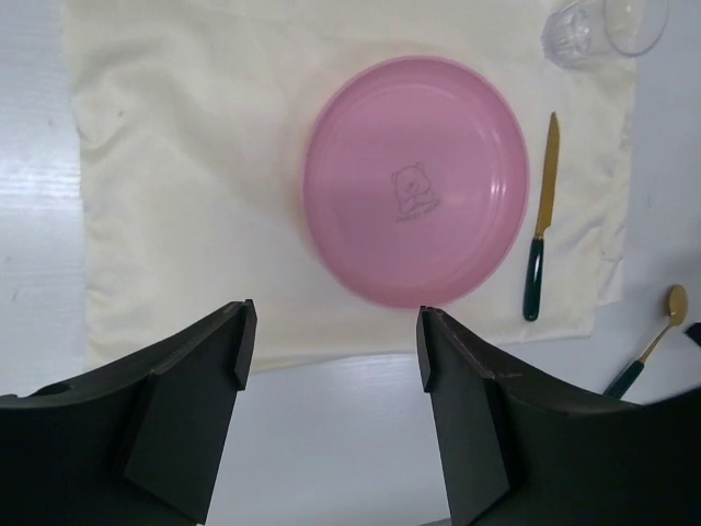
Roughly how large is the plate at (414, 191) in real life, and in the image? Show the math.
Physical size ≈ 20.0 cm
Edges: (416, 57), (416, 306)
Apparent size = 306 − 57 = 249 px
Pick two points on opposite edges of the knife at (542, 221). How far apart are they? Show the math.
Physical size ≈ 19.3 cm
Edges: (529, 320), (557, 117)
Apparent size = √((557 − 529)² + (320 − 117)²) = 205 px
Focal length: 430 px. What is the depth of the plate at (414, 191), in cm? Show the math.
Distance = focal length × physical size ÷ apparent size = 430 × 20.0 ÷ 249 = 34.5 cm
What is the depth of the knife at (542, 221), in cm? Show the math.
Distance = focal length × physical size ÷ apparent size = 430 × 19.3 ÷ 205 = 40.5 cm
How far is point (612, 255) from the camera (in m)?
0.449
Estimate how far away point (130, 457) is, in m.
0.074
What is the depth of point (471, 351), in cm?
10.0
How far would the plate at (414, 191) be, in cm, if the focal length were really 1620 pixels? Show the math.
Distance = focal length × physical size ÷ apparent size = 1620 × 20.0 ÷ 249 = 130.1 cm
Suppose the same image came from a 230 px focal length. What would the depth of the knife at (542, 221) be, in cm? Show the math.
Distance = focal length × physical size ÷ apparent size = 230 × 19.3 ÷ 205 = 21.7 cm
